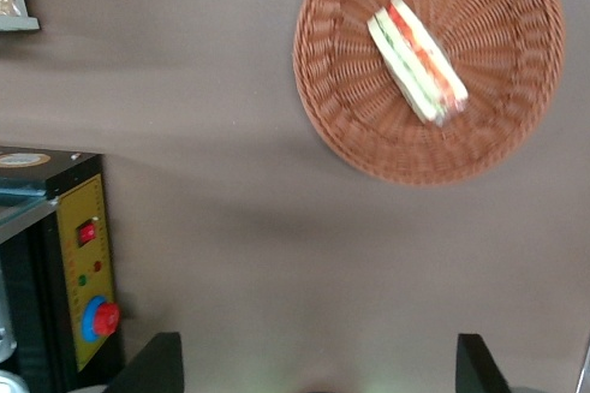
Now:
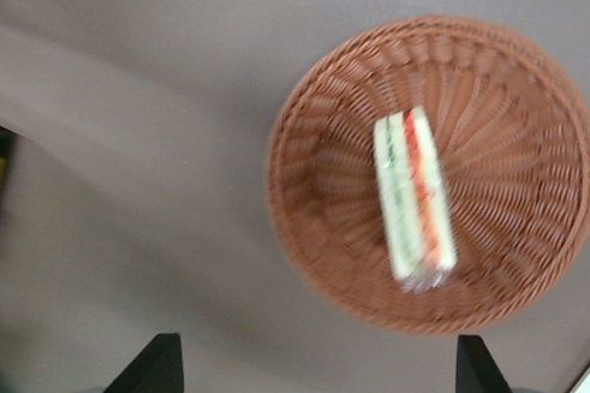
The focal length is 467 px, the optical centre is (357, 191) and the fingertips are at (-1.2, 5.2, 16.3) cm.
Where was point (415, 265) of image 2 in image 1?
[437, 104]
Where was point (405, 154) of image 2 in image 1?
[399, 34]
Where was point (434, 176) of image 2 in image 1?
[427, 39]
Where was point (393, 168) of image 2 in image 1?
[394, 48]
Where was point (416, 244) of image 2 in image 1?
[432, 90]
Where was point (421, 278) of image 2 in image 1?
[446, 114]
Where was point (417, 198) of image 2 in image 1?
[421, 60]
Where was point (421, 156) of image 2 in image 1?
[412, 30]
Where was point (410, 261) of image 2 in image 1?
[432, 103]
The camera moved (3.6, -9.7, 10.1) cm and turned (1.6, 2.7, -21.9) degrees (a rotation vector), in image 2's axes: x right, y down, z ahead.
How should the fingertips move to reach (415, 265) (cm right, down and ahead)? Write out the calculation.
Match in image 1: (437, 104)
Lens distortion: small
Corrected for the turn = (437, 104) rotated by (-1.6, -2.7, 21.9) degrees = (439, 149)
Disparity in y = 149 - 265 = -116 px
Pixels from centre = 149 - 191 = -42 px
Depth = (focal length * move down - pixels from centre * move ahead) / disparity = (467 * (-9.7) - (-42) * 10.1) / (-116) = (-4529.9 - (-424.2)) / (-116) = -4105.7 / (-116) = 35.4 cm
Right of the camera = (x - centre x) * depth / focal length = (415 - 357) * 35.4 / 467 = 4.4 cm
Down from the camera = (y - centre y) * depth / focal length = (265 - 191) * 35.4 / 467 = 5.6 cm
Offset = (right, down, depth) - fingertips = (4.4, 5.6, 35.4) - (-1.2, 5.2, 16.3) = (5.6, 0.4, 19.1) cm
Would closing now pinch that exact spot? no
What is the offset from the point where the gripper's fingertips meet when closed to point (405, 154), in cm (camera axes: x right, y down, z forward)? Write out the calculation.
Match in image 1: (399, 34)
Lens distortion: small
Corrected for the turn = (399, 34) rotated by (-1.6, -2.7, 21.9) degrees = (429, 71)
Disparity in y = 71 - 154 = -83 px
Pixels from centre = 71 - 191 = -120 px
Depth = (focal length * move down - pixels from centre * move ahead) / disparity = (467 * (-9.7) - (-120) * 10.1) / (-83) = (-4529.9 - (-1212)) / (-83) = -3317.9 / (-83) = 40.0 cm
Right of the camera = (x - centre x) * depth / focal length = (405 - 357) * 40.0 / 467 = 4.1 cm
Down from the camera = (y - centre y) * depth / focal length = (154 - 191) * 40.0 / 467 = -3.2 cm
Offset = (right, down, depth) - fingertips = (4.1, -3.2, 40.0) - (-1.2, 5.2, 16.3) = (5.3, -8.4, 23.7) cm
Would closing now pinch that exact spot? no
